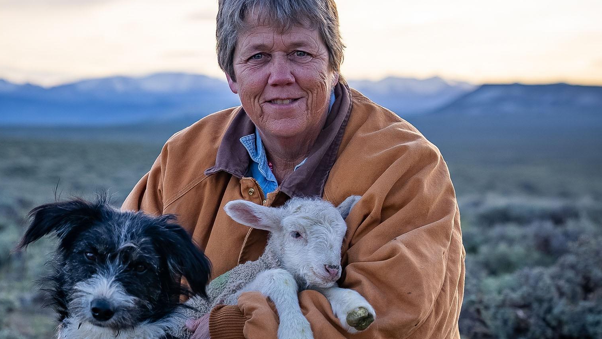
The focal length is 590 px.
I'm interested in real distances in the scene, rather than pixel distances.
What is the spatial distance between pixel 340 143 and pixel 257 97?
2.27 ft

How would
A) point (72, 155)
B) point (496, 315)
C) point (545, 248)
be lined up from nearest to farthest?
point (496, 315)
point (545, 248)
point (72, 155)

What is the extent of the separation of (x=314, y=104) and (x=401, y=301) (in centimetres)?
157

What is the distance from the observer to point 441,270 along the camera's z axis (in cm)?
335

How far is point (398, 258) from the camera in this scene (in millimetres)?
3207

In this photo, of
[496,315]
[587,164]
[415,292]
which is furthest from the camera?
[587,164]

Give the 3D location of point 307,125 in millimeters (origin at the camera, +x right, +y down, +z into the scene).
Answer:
(44, -312, 4162)

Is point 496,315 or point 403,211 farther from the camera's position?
point 496,315

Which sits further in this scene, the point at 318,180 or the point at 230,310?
the point at 318,180

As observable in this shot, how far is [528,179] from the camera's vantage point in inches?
1545

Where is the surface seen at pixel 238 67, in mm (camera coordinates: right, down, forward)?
(-458, -751, 4275)

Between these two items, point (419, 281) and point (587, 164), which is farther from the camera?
point (587, 164)

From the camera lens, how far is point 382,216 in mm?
3663

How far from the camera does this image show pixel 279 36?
13.2ft

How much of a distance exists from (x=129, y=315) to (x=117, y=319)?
7 centimetres

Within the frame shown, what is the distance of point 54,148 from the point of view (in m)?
50.3

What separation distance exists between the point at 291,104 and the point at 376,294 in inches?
59.5

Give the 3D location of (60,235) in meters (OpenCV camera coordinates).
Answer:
(-1.33, 0.36, 3.19)

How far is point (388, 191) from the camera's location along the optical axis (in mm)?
3579

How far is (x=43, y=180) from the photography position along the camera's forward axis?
28.0 m

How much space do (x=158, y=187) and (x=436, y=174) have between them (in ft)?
6.87

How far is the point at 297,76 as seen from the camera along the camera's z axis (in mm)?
4073

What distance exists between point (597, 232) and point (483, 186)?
2044 cm
